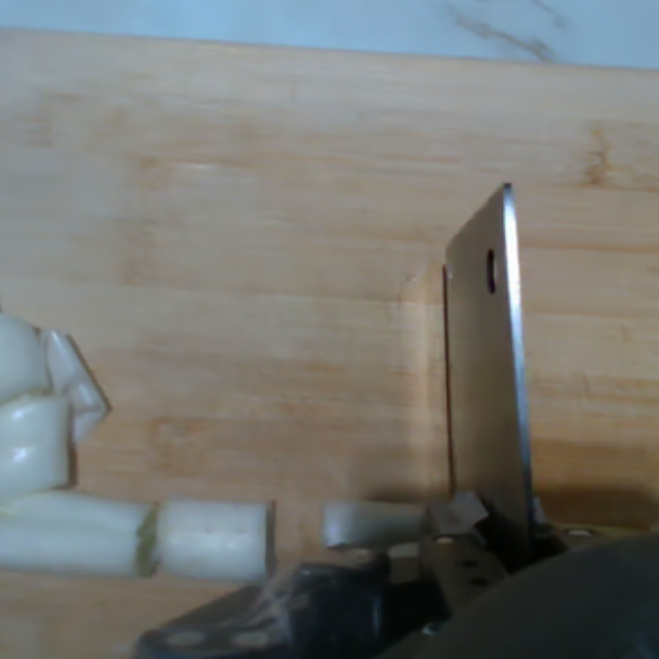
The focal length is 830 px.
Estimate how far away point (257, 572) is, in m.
0.24
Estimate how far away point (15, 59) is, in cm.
25.8
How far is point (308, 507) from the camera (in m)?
0.26
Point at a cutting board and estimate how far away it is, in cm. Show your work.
Location: (211, 194)
Edge pixels: (417, 499), (445, 59)
Apparent span = sqrt((445 - 417)**2 + (499 - 59)**2) = 441 px
True span ~ 13.8 cm
Depth = focal length * true span / apparent span = 830 * 13.8 / 441 = 26.0 cm
